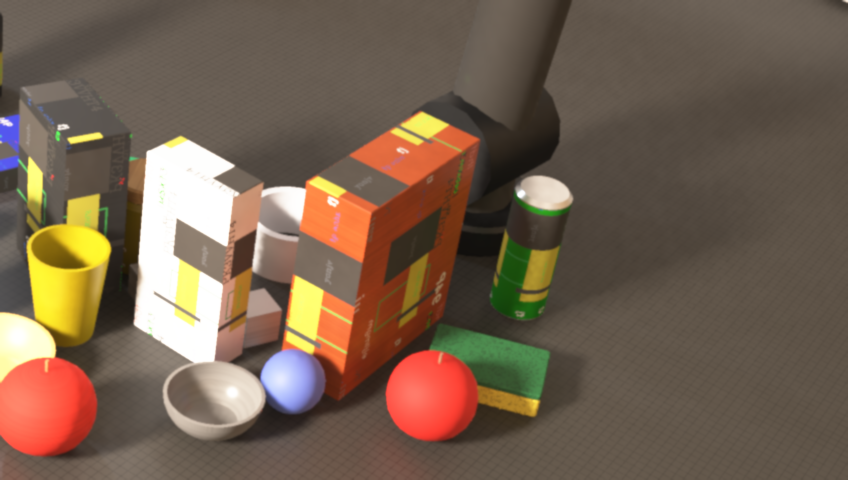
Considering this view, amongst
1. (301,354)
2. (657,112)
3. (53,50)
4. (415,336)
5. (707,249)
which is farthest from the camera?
(657,112)

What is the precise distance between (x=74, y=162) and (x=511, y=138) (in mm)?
425

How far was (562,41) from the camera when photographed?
6.527ft

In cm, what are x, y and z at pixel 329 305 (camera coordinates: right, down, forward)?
(-7.8, 5.4, 130.2)

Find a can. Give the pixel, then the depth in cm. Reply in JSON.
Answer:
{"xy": [530, 247], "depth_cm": 143.0}

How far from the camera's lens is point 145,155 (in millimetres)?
1611

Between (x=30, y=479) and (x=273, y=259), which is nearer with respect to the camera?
(x=30, y=479)

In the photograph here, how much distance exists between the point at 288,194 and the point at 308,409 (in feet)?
0.914

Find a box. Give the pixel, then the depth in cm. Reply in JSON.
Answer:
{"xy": [378, 248], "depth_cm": 127.6}

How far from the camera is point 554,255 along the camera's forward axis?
56.90 inches

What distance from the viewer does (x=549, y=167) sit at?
1.725 metres

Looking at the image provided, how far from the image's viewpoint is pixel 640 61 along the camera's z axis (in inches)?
77.92

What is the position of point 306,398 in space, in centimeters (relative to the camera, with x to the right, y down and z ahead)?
(-9.7, 13.0, 129.2)

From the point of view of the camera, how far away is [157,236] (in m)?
1.317

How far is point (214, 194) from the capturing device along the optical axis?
49.43 inches

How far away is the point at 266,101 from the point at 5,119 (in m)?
0.299

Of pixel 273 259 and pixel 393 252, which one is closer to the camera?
pixel 393 252

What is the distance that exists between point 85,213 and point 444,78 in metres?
0.622

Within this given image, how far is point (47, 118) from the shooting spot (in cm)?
132.1
